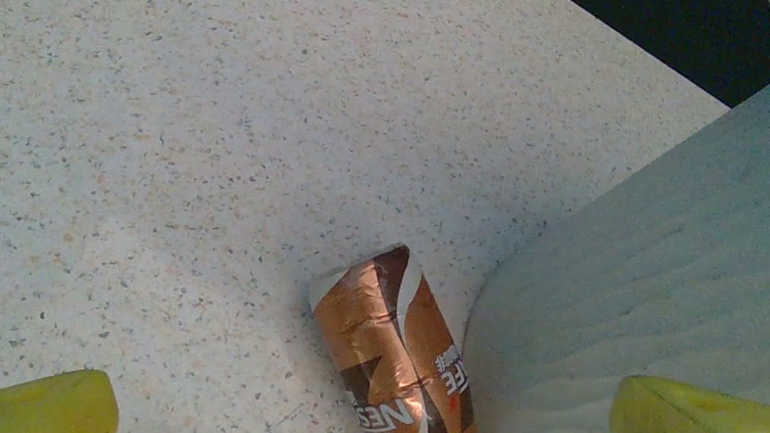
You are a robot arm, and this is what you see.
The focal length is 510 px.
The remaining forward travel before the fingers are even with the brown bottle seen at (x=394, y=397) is 9.7 centimeters.
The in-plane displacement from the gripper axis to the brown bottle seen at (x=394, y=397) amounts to 1.5 centimeters right and 10.3 centimeters down.
